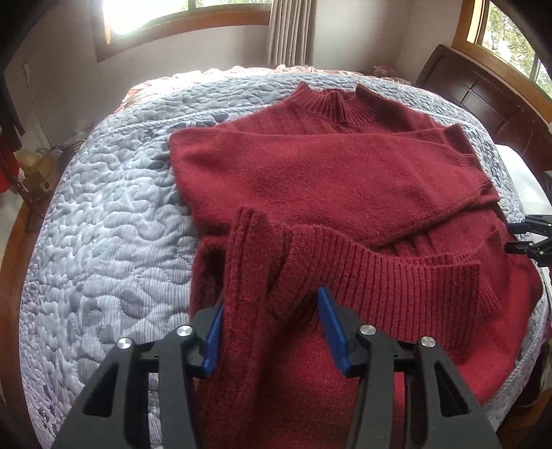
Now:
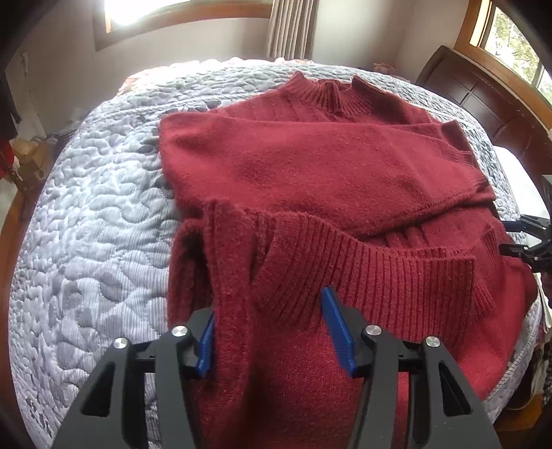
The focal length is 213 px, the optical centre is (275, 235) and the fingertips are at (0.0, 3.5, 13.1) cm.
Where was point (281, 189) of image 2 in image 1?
[294, 204]
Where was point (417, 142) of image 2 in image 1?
[421, 149]
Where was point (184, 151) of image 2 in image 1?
[197, 168]
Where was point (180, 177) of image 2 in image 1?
[196, 195]
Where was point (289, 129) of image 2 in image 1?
[298, 142]
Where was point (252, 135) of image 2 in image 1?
[262, 150]
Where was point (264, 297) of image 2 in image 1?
[282, 305]
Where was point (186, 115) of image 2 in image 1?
[196, 131]
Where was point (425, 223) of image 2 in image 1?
[431, 230]
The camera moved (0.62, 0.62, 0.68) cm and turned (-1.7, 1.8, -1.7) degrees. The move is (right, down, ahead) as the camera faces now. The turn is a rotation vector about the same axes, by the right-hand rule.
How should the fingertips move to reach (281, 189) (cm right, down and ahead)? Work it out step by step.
Same point in image 1: (294, 204)
Lens distortion: small
Without the rotation = (294, 204) rotated by (1.7, -1.8, 1.7) degrees = (288, 198)
Disparity in y = 198 - 189 = 9 px, too small to triangulate
Depth ≈ 15.8 cm
Right of the camera = (x - centre x) * depth / focal length = (281 - 275) * 15.8 / 213 = 0.4 cm
Down from the camera = (y - centre y) * depth / focal length = (189 - 235) * 15.8 / 213 = -3.4 cm
Offset = (right, down, depth) - fingertips = (0.4, -3.4, 15.8) - (0.0, 3.5, 13.1) = (0.4, -6.9, 2.7) cm
Between the fingers? no
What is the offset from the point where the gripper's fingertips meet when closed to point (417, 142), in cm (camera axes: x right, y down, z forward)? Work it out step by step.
Same point in image 1: (421, 149)
Lens distortion: too large to triangulate
Depth ≈ 21.7 cm
Right of the camera ≈ 19.0 cm
Down from the camera ≈ -12.5 cm
Offset = (right, down, depth) - fingertips = (19.0, -12.5, 21.7) - (0.0, 3.5, 13.1) = (19.0, -16.0, 8.6) cm
Between the fingers? no
